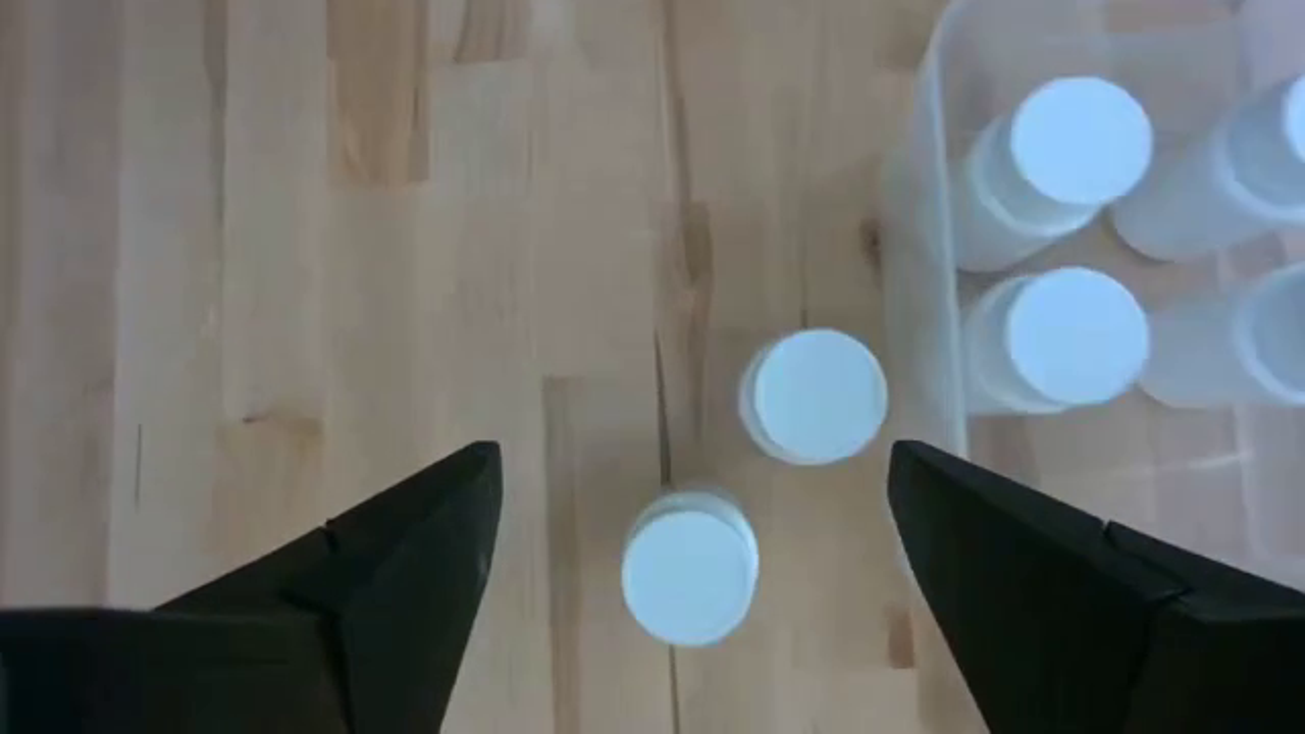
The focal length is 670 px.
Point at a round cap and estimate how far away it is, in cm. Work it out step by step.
Pixel: (1075, 319)
Opposite edges: (1006, 336), (1149, 336)
Span in the image = 1149 − 1006 = 143 px
Actual span ≈ 3.6 cm
Depth = focal length × actual span / span in the image = 670 × 3.6 / 143 = 16.9 cm
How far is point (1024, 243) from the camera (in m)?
0.20
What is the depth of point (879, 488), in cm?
24.0
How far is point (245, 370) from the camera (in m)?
0.27
